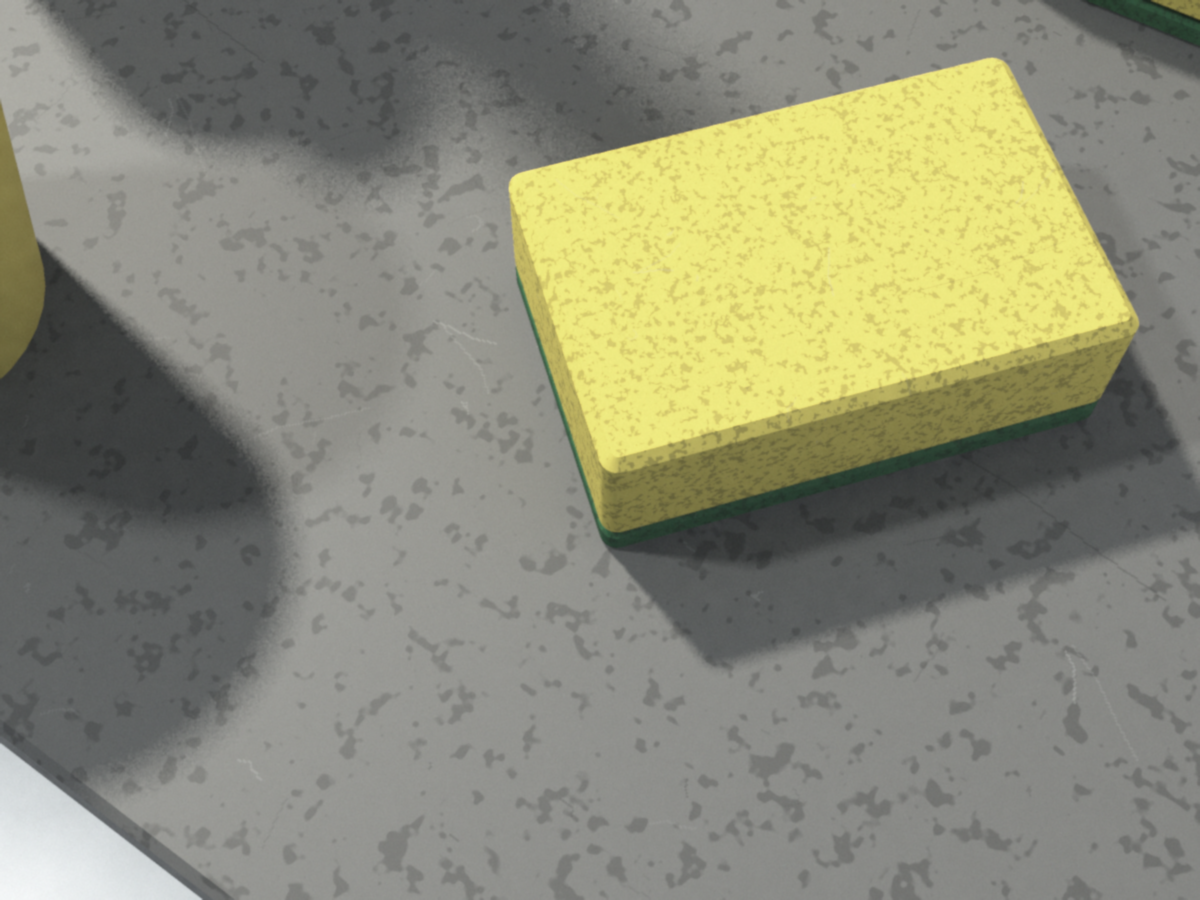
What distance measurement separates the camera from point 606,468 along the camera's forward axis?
0.282m

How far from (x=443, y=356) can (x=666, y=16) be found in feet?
0.311

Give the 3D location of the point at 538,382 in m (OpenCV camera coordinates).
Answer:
(-0.012, -0.013, 0.326)

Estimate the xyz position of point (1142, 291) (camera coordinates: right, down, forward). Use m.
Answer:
(0.106, -0.031, 0.335)

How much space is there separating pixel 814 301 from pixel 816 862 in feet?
0.311

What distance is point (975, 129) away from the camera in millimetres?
311

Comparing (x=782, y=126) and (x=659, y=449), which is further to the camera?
(x=782, y=126)

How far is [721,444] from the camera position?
0.933 ft

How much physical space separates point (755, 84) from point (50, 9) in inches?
5.99

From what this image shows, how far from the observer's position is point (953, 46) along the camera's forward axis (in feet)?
1.190

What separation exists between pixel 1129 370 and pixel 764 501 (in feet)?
0.254

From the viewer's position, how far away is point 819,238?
0.986 ft

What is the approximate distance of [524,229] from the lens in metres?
0.303

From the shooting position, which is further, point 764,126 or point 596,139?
point 596,139

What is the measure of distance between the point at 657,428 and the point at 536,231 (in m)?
0.044

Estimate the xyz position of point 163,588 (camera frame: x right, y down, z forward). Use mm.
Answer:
(-78, 25, 307)

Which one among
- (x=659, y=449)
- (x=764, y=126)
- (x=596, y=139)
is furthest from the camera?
(x=596, y=139)

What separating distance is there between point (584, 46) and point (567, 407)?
0.314 feet

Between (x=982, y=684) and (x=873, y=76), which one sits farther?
(x=873, y=76)

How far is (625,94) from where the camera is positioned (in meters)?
0.357

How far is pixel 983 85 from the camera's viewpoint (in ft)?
1.035

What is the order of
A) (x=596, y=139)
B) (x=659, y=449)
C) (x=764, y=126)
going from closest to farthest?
(x=659, y=449)
(x=764, y=126)
(x=596, y=139)

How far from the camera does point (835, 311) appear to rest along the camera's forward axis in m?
0.294
